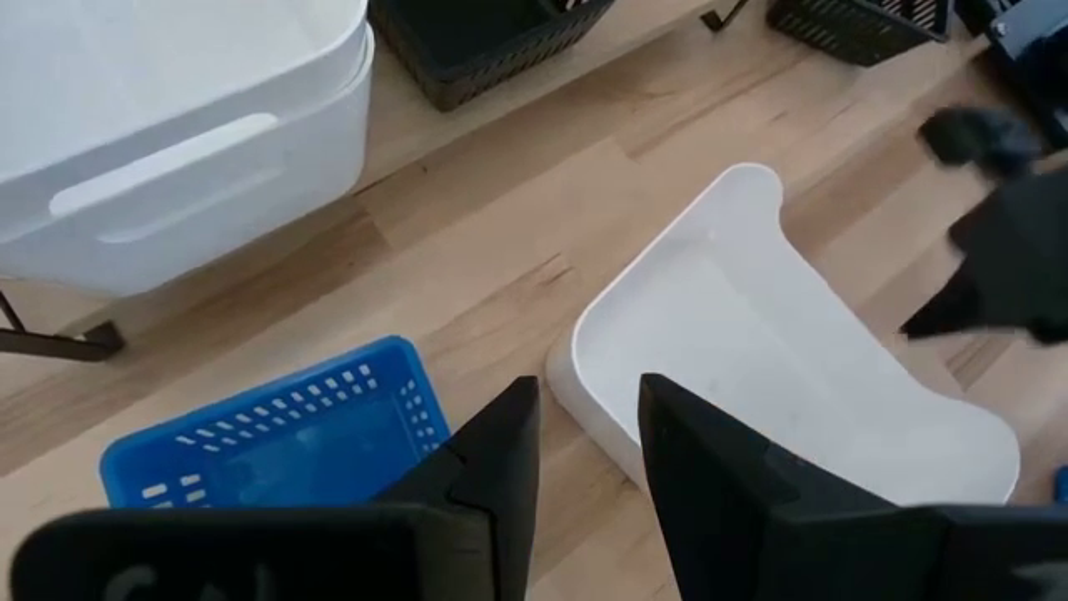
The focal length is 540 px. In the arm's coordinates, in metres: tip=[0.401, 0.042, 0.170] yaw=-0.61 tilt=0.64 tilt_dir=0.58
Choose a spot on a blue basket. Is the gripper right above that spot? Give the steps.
Blue basket: pixel (286, 443)
Going straight down, the gripper lands at: (467, 424)
Error right in the image ≈ -0.084 m
Error up in the image ≈ -0.010 m
Image right, in the arm's axes = (cos(yaw), sin(yaw)) = (cos(-0.61), sin(-0.61)) = (0.820, -0.573)
Image up, in the arm's axes = (-sin(yaw), cos(yaw)) = (0.573, 0.820)
Move = error right * image right + error up * image up = -0.084 * (0.820, -0.573) + (-0.010) * (0.573, 0.820) = (-0.075, 0.040) m
Target = tip + move = (0.401, 0.042) + (-0.075, 0.040) = (0.326, 0.082) m
Distance to move = sqrt((-0.075)^2 + 0.040^2) = 0.085 m
Lined up (within 0.02 m)? 0.085 >= 0.02, so no
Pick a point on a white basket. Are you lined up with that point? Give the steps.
White basket: pixel (785, 361)
Going straight down, the gripper lands at: (467, 424)
Error right in the image ≈ 0.188 m
Error up in the image ≈ 0.037 m
Image right, in the arm's axes = (cos(yaw), sin(yaw)) = (cos(-0.61), sin(-0.61)) = (0.820, -0.573)
Image up, in the arm's axes = (-sin(yaw), cos(yaw)) = (0.573, 0.820)
Move = error right * image right + error up * image up = 0.188 * (0.820, -0.573) + 0.037 * (0.573, 0.820) = (0.175, -0.077) m
Target = tip + move = (0.401, 0.042) + (0.175, -0.077) = (0.576, -0.035) m
Distance to move = sqrt(0.175^2 + (-0.077)^2) = 0.191 m
Lined up (within 0.02 m)? 0.191 >= 0.02, so no
